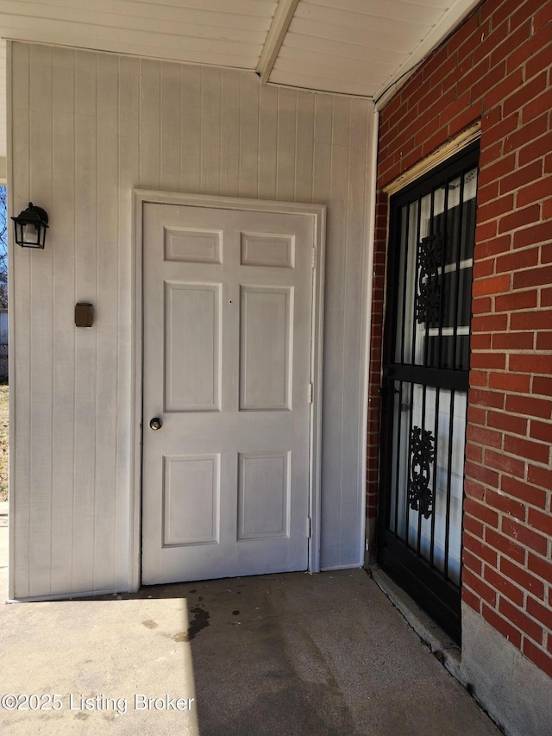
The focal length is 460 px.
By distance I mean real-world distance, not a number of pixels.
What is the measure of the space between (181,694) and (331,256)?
2.28m

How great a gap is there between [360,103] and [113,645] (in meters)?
3.17

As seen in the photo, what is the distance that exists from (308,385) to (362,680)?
147cm

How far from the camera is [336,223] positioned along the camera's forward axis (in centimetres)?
277

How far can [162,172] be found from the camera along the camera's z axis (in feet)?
8.29

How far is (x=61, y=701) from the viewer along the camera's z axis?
1.80m

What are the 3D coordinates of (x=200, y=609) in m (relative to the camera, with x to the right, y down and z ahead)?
(-0.39, 1.25, 2.41)

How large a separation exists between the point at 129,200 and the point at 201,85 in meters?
0.74

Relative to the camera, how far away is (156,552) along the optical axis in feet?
8.59

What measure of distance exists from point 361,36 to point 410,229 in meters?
0.96

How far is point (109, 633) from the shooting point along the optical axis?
87.1 inches

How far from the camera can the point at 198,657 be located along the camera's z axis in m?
2.06

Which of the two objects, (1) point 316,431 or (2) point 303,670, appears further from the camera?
(1) point 316,431

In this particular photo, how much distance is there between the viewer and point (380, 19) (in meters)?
2.07

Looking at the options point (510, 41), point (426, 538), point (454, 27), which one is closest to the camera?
point (510, 41)

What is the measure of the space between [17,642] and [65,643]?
218mm

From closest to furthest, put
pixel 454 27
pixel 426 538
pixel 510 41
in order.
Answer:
pixel 510 41, pixel 454 27, pixel 426 538

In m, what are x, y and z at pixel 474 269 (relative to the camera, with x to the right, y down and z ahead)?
(0.81, -0.40, 1.90)

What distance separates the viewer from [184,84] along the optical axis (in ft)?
8.24

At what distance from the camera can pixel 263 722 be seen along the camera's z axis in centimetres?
171

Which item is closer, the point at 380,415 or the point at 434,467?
the point at 434,467

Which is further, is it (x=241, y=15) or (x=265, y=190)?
(x=265, y=190)

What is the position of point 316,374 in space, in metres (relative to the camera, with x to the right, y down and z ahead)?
(0.24, 0.04, 2.76)
